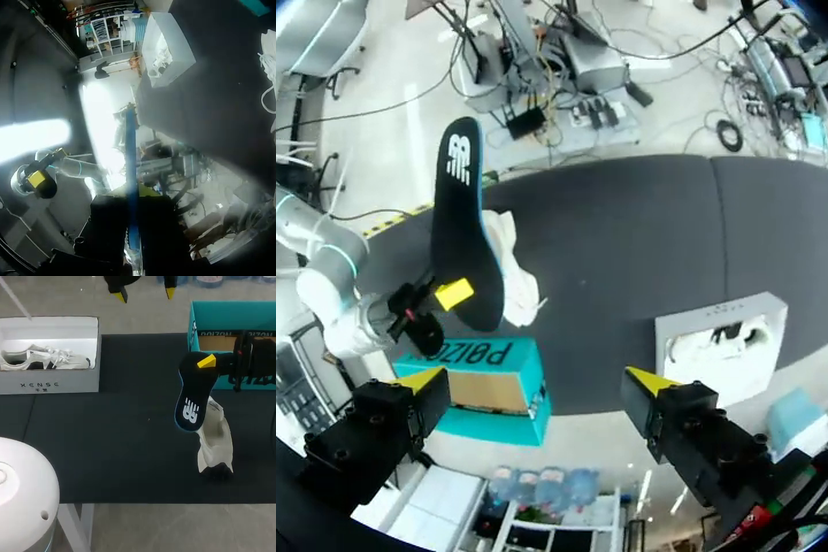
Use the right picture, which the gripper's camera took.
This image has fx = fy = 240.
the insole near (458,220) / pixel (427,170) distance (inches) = 56.8
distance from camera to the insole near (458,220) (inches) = 9.6
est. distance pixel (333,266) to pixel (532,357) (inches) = 19.6
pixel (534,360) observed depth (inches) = 24.0
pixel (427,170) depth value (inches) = 52.6
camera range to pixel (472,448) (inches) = 80.3
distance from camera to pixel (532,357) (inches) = 23.2
